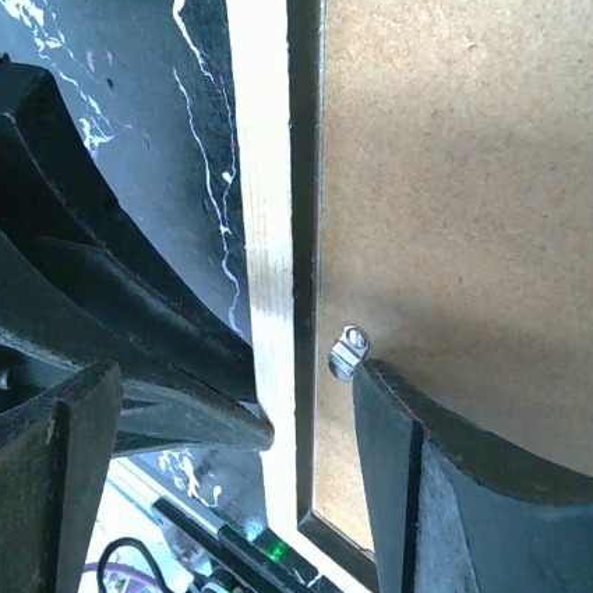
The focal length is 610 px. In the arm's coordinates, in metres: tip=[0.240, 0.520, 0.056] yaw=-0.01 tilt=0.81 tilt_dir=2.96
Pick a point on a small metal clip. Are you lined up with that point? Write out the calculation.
Small metal clip: pixel (352, 341)
Where the gripper would land if it went straight down: (307, 319)
Offset right in the image ≈ 0.015 m
Offset up in the image ≈ 0.001 m
Image right, in the arm's axes = (cos(yaw), sin(yaw)) = (cos(-0.01), sin(-0.01)) = (1.000, -0.010)
Image up, in the arm's axes = (-sin(yaw), cos(yaw)) = (0.010, 1.000)
Move = offset right · image right + offset up · image up = 0.015 · (1.000, -0.010) + 0.001 · (0.010, 1.000) = (0.015, 0.001) m
Goal = tip + move = (0.240, 0.520) + (0.015, 0.001) = (0.255, 0.521) m
Length of the move = √(0.015² + 0.001²) = 0.015 m
Lined up (within 0.02 m)? 0.015 < 0.02, so yes
